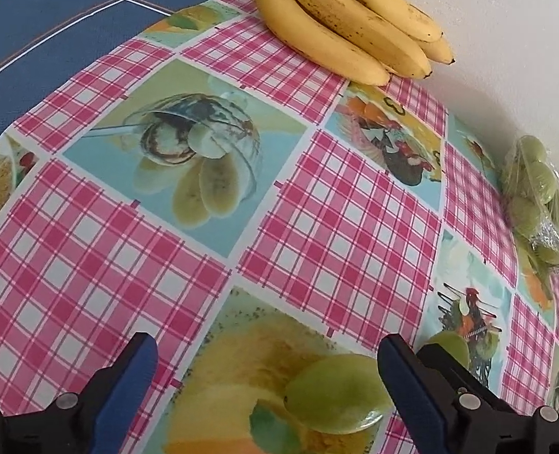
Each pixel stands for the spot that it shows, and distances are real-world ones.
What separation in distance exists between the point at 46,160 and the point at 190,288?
11.3cm

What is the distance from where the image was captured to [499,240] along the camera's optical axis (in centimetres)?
26.6

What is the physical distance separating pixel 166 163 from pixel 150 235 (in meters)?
0.045

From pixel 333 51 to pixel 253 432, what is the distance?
0.954 feet

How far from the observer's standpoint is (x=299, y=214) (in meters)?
0.185

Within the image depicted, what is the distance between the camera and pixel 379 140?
24.6 cm

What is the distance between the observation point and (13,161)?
0.132 meters

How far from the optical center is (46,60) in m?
0.168

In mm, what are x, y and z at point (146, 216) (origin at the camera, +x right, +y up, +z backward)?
(-68, 6, -150)

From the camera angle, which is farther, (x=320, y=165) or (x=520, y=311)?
(x=520, y=311)

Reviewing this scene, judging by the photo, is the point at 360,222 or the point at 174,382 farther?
the point at 360,222

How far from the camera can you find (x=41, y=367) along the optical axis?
0.101 meters

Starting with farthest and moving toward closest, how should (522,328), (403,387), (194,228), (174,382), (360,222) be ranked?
(522,328)
(360,222)
(194,228)
(174,382)
(403,387)

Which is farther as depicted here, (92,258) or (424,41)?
(424,41)

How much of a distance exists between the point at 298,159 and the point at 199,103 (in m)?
0.076

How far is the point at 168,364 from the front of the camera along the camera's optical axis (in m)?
0.126

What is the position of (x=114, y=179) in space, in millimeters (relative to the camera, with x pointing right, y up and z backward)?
(-89, 27, -152)

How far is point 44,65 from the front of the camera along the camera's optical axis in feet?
0.543

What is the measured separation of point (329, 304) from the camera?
16.8 centimetres

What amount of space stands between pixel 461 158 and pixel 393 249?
18.7cm

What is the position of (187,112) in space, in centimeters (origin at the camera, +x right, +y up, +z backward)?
(-5.8, 7.6, -18.8)

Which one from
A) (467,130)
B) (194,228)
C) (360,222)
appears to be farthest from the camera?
(467,130)

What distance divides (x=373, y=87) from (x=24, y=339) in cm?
34.5
